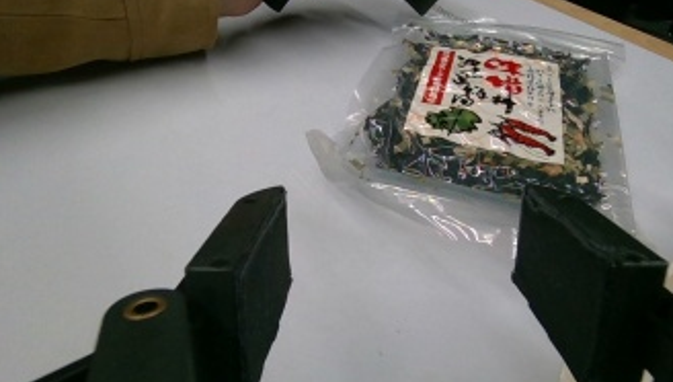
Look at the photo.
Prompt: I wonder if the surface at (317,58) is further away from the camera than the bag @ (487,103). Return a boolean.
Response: true

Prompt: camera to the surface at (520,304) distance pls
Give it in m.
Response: 0.211 m

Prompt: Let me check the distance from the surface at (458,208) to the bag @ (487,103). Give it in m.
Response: 0.088 m

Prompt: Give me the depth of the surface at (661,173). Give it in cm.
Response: 27.0 cm

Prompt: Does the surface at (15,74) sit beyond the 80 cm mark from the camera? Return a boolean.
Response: false

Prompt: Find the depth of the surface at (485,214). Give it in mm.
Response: 251 mm

